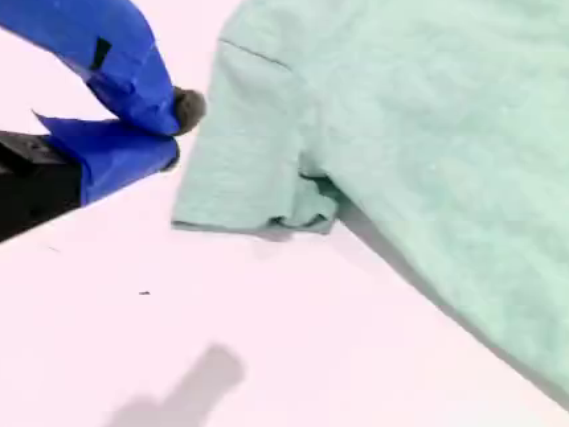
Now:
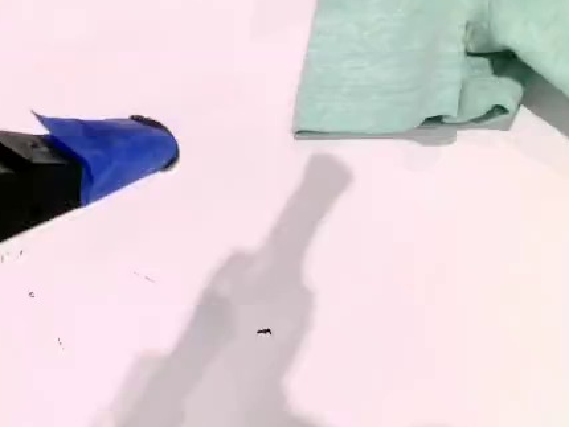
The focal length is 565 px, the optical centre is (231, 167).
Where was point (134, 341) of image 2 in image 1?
[22, 310]
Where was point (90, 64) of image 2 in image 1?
[46, 88]
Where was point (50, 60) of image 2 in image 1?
[12, 81]
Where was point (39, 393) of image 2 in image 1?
out of view
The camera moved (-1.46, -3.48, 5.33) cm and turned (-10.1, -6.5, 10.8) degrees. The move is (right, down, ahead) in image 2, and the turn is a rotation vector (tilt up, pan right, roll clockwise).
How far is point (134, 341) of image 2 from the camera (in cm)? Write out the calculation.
In image 1: (22, 310)
Lens distortion: too large to triangulate
Estimated depth: about 20.8 cm
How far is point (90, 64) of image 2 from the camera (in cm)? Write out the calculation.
In image 1: (46, 88)
Lens distortion: too large to triangulate
Estimated depth: about 26.1 cm
